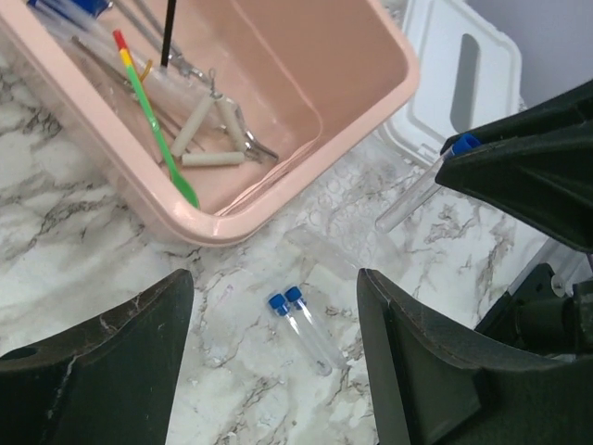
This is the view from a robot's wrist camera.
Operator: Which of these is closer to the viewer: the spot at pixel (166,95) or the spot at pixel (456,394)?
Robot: The spot at pixel (456,394), it seems.
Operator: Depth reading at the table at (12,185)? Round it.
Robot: The depth is 0.28 m.
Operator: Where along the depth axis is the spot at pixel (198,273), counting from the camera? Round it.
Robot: 0.32 m, roughly.
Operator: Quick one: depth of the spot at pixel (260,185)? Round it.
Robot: Looks like 0.36 m.
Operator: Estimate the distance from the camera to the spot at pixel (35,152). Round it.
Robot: The depth is 0.29 m.
